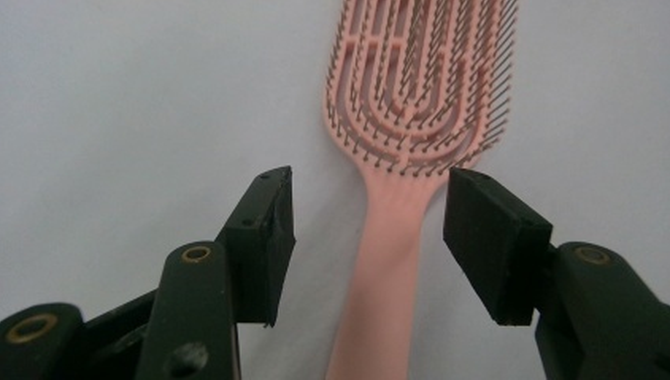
camera depth of the brush seen at <412, 118> = 148 millimetres
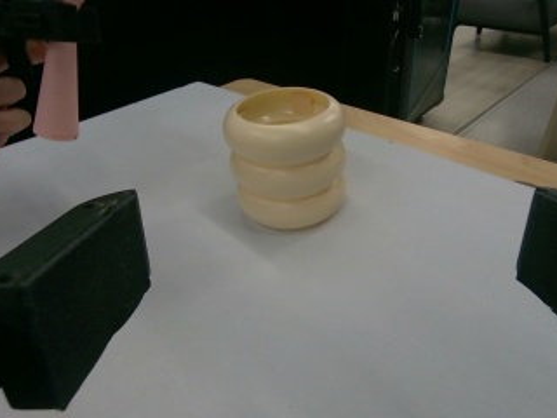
camera depth of the cup seen at <286, 157> = 287 millimetres
